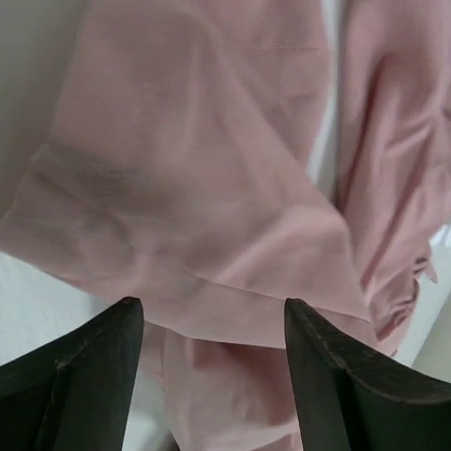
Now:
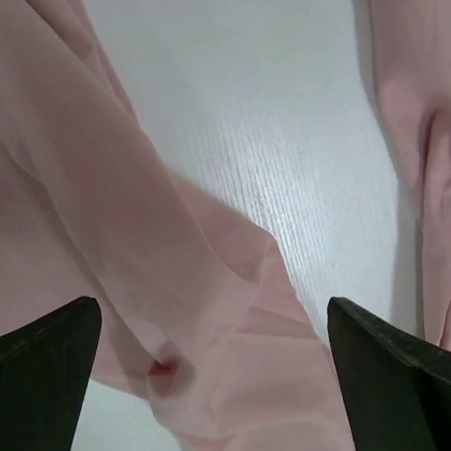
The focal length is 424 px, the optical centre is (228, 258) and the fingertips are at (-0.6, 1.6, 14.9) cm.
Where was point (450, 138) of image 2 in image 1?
[402, 93]
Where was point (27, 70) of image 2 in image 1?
out of view
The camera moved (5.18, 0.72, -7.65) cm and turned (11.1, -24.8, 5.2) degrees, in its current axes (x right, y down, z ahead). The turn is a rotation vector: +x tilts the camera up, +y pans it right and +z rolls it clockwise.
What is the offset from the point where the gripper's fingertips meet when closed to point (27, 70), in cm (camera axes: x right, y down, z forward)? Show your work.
Same point in image 1: out of view, so can't triangulate
Depth ~ 18.2 cm
Right of the camera ~ -8.8 cm
Down from the camera ~ -8.2 cm
Offset = (right, down, depth) - fingertips = (-8.8, -8.2, 18.2) - (-0.6, 1.6, 14.9) = (-8.2, -9.8, 3.3) cm
Between the fingers? no
